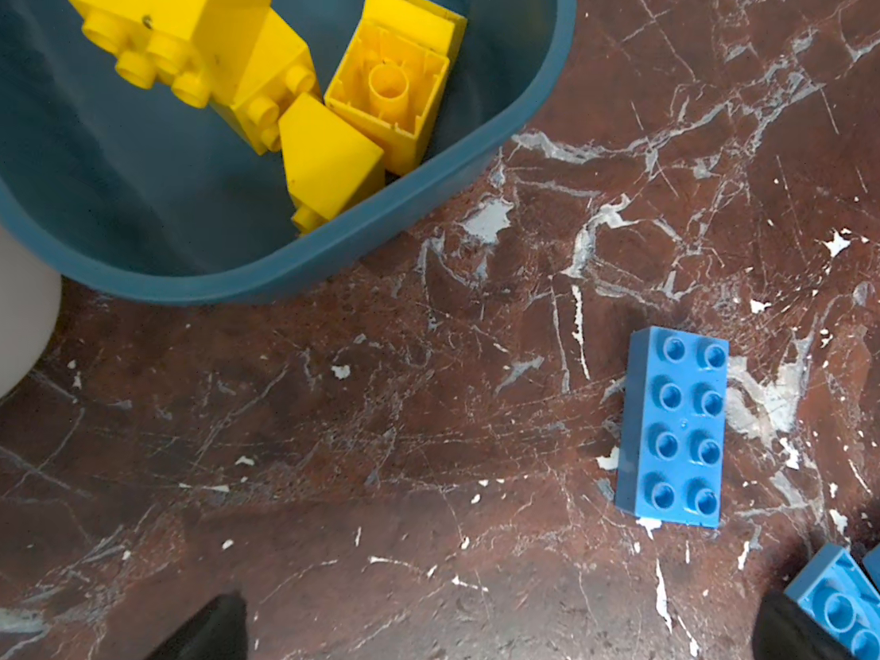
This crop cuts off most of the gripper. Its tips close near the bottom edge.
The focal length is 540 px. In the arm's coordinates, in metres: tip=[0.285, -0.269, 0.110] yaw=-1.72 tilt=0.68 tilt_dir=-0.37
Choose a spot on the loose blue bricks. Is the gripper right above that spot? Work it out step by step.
Loose blue bricks: at (674, 425)
Where the gripper would land: (442, 533)
Gap right in the picture ≈ 0.080 m
Gap up in the picture ≈ 0.035 m
Picture right, in the arm's axes = (cos(yaw), sin(yaw)) = (cos(-1.72), sin(-1.72)) = (-0.149, -0.989)
Picture up, in the arm's axes = (-sin(yaw), cos(yaw)) = (0.989, -0.149)
Move = gap right × picture right + gap up × picture up = 0.080 × (-0.149, -0.989) + 0.035 × (0.989, -0.149) = (0.023, -0.084) m
Target = tip + move = (0.285, -0.269) + (0.023, -0.084) = (0.308, -0.353) m
Length of the move = √(0.023² + (-0.084)²) = 0.087 m
Lined up (within 0.02 m)? 0.087 ≥ 0.02, so no
